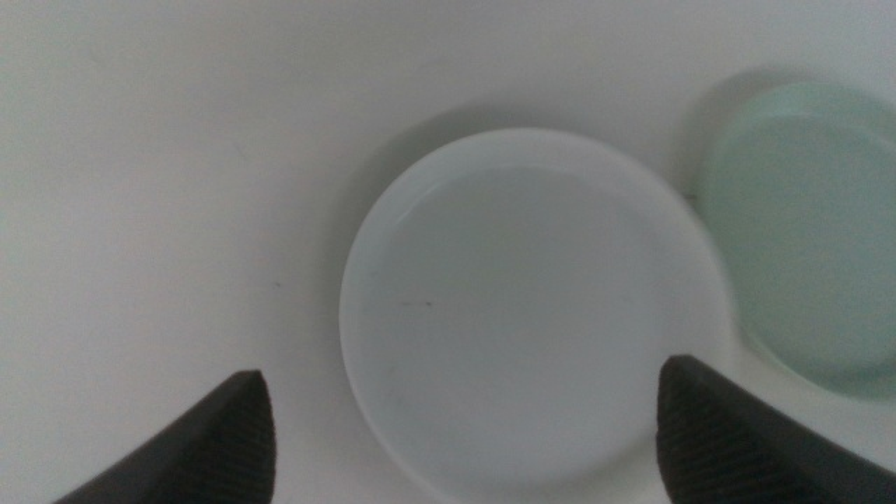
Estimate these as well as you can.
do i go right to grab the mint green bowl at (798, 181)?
Yes
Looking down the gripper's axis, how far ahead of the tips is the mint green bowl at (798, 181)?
I'd say 26.4 cm.
